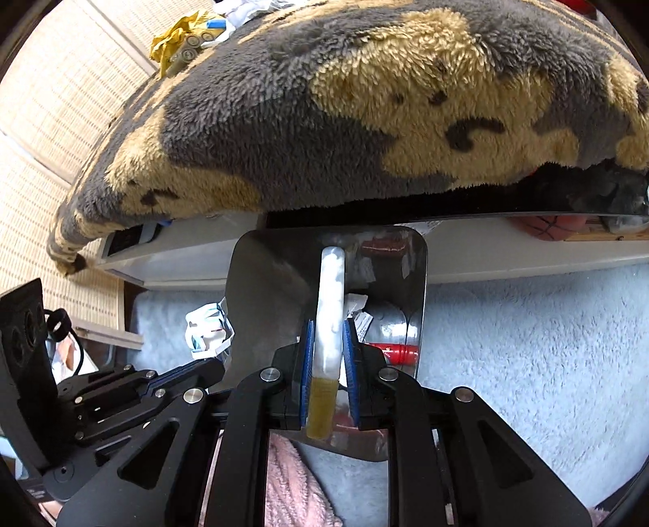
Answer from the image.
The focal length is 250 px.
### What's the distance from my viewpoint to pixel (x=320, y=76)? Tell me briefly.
0.073 meters, roughly.

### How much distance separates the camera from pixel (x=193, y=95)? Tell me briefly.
Roughly 0.090 meters.

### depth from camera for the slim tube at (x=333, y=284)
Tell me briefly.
Approximately 0.130 meters.

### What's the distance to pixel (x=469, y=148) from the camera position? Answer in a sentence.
Pixel (x=469, y=148) sits about 0.096 meters away.

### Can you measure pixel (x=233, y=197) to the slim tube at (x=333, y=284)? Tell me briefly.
About 0.085 meters, straight-line.

